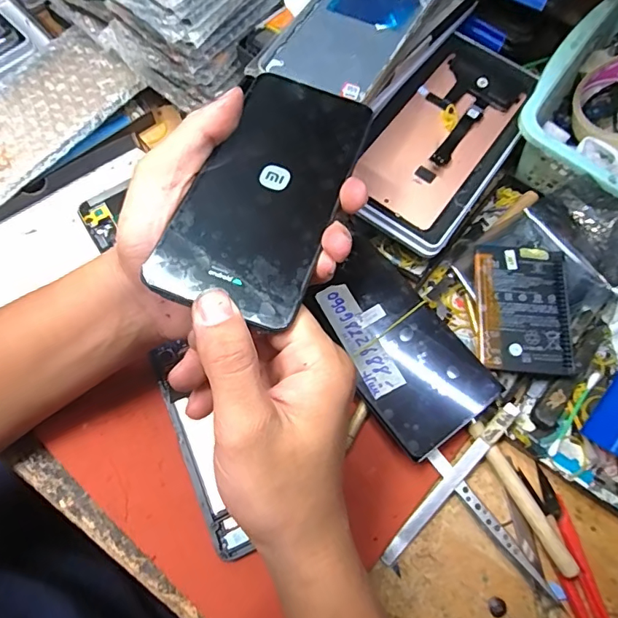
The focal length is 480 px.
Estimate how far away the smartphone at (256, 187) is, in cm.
25.1
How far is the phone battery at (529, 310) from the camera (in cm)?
33.5
